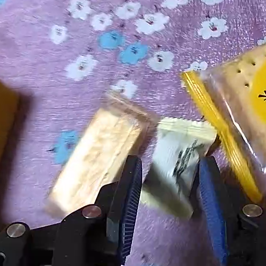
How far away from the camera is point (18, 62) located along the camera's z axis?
216 mm

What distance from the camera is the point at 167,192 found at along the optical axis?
130 mm

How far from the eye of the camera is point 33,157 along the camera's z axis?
0.180 m

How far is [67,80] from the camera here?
0.619 feet

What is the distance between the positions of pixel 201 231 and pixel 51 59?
0.564 feet

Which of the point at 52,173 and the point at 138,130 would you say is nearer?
the point at 138,130

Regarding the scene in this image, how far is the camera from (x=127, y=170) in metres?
0.107

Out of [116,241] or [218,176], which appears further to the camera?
[218,176]

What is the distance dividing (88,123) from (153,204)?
70mm

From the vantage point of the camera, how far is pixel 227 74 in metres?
0.128

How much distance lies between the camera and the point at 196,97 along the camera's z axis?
13.6cm

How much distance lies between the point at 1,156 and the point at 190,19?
179mm

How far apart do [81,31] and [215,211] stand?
17.6 cm

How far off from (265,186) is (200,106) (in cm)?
5.5

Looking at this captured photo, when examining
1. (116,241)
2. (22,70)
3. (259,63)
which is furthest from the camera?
(22,70)

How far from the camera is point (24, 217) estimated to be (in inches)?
6.68

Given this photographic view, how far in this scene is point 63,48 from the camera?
0.201 meters

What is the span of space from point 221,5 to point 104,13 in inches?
3.79

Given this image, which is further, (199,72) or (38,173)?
(38,173)

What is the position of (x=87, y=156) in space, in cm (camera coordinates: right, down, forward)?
(-2.8, 1.5, 15.3)

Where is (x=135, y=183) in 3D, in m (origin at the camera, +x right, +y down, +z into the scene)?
(0.001, 0.021, 0.102)

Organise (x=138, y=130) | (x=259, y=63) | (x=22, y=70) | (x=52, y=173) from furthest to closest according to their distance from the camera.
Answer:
(x=22, y=70)
(x=52, y=173)
(x=138, y=130)
(x=259, y=63)

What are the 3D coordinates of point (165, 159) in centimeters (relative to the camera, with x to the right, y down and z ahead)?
(1.7, 1.4, 13.2)
